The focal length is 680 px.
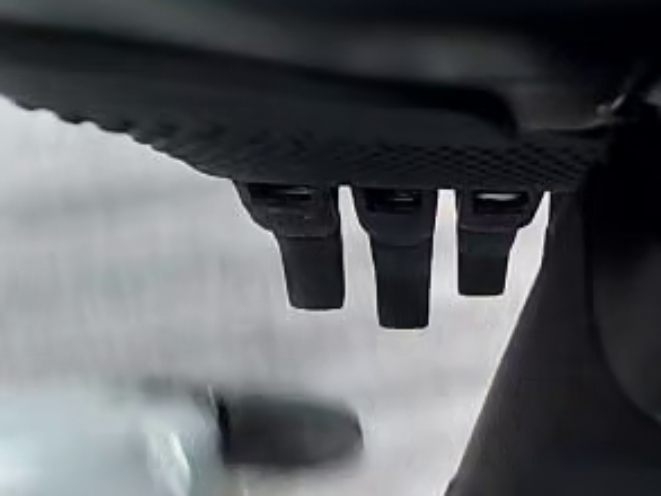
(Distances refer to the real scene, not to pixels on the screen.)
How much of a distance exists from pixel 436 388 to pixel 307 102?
48.7cm

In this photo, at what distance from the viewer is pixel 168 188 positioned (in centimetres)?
56.6

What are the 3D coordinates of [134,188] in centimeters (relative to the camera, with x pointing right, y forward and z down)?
(-14.2, 56.6, -4.2)

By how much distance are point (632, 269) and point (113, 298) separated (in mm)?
520

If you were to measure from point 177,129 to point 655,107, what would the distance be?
5.0cm

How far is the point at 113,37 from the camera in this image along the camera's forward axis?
65mm

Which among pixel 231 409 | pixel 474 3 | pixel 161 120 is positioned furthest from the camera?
pixel 231 409

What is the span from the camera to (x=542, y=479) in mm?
69

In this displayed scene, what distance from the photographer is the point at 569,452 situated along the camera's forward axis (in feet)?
0.215

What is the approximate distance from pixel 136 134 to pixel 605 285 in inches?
2.11

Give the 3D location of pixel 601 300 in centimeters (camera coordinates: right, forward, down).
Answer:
(2.6, 6.2, 0.5)

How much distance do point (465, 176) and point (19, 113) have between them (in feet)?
1.836

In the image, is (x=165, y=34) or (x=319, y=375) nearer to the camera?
(x=165, y=34)

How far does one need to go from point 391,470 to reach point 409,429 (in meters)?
0.034

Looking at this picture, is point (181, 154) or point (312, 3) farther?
point (181, 154)

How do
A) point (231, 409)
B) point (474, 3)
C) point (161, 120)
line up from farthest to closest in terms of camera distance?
1. point (231, 409)
2. point (161, 120)
3. point (474, 3)

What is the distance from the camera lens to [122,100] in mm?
75

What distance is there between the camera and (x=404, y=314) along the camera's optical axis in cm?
17.0

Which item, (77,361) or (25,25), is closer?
(25,25)

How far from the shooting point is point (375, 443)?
0.522 meters

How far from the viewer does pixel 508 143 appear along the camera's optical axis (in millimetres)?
71

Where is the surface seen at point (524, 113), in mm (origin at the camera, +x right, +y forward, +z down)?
(19, 65, -13)

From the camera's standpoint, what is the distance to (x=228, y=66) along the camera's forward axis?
6.6cm
